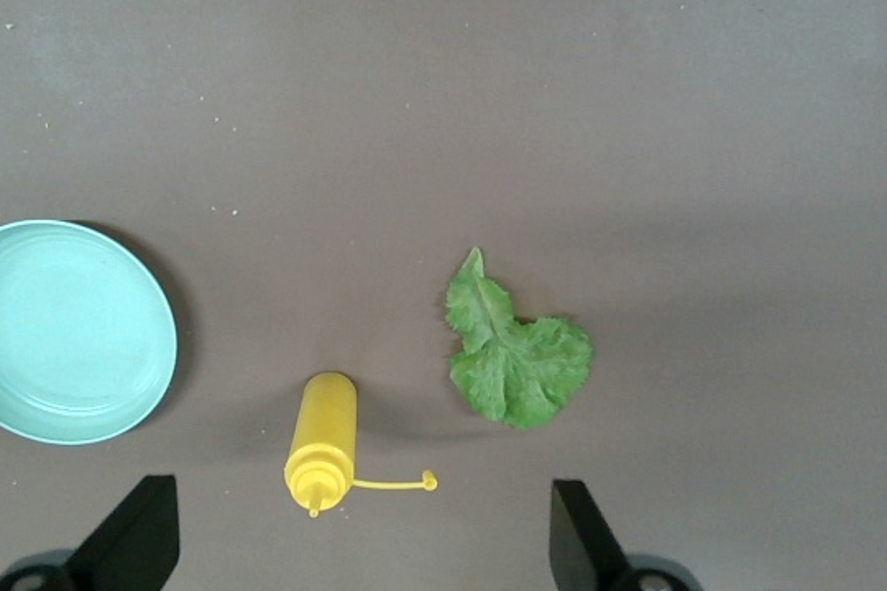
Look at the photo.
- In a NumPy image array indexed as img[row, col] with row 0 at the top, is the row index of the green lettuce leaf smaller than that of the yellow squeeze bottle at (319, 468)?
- Yes
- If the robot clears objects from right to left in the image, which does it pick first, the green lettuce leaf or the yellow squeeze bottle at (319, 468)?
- The green lettuce leaf
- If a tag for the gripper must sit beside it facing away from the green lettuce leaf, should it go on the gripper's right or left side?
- Left
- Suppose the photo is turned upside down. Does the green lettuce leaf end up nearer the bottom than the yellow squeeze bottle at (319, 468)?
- Yes
